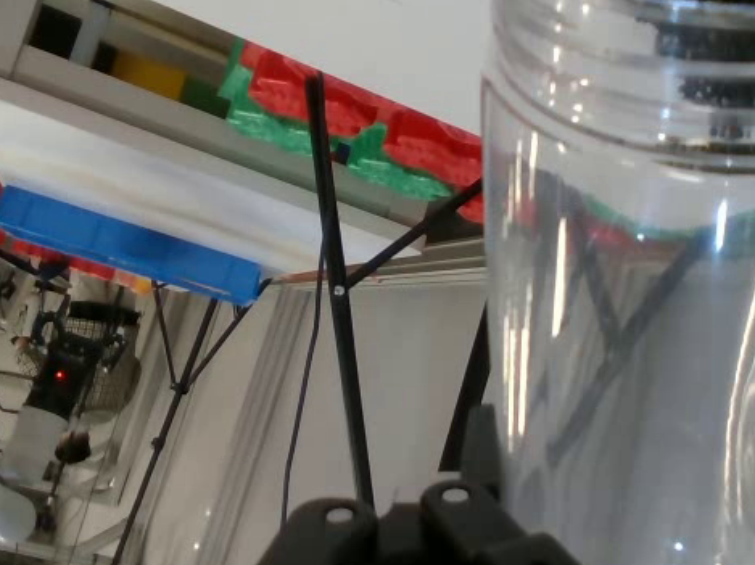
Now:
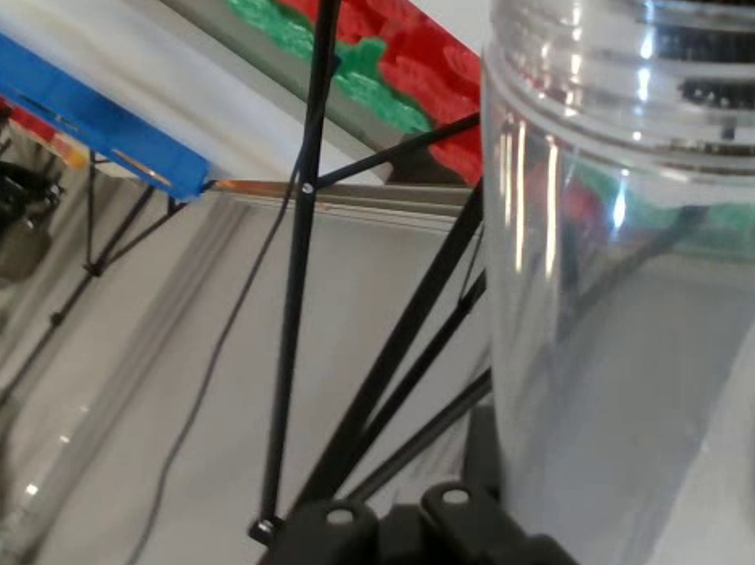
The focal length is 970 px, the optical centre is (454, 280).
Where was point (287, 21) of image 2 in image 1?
[288, 129]
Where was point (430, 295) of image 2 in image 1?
[482, 362]
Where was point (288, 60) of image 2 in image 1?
[300, 162]
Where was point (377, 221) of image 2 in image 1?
[430, 282]
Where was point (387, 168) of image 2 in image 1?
[423, 238]
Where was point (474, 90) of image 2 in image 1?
[477, 151]
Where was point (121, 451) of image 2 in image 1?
[246, 558]
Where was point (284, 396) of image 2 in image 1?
[364, 497]
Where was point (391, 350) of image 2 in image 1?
[458, 425]
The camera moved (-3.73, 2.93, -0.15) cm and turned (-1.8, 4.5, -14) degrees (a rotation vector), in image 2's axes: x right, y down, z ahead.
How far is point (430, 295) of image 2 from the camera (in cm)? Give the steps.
In image 1: (482, 362)
Lens distortion: small
Without the rotation = (482, 362) rotated by (1.8, -4.5, 14) degrees = (390, 327)
Shift in x = 390 - 430 = -40 px
Pixels from centre = 390 - 454 = -64 px
Depth = (focal length · move right - pixels from centre · move ahead) / shift = (970 · (-3.73) - (-64) · (-0.15)) / (-40) = (-3618.1 - 9.6) / (-40) = -3627.7 / (-40) = 90.7 cm
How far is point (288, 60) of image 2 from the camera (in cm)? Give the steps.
In image 1: (300, 162)
Lens distortion: small
Without the rotation = (300, 162) rotated by (1.8, -4.5, 14) degrees = (258, 85)
Shift in x = 258 - 288 = -30 px
Pixels from centre = 258 - 454 = -196 px
Depth = (focal length · move right - pixels from centre · move ahead) / shift = (970 · (-3.73) - (-196) · (-0.15)) / (-30) = (-3618.1 - 29.4) / (-30) = -3647.5 / (-30) = 121.6 cm
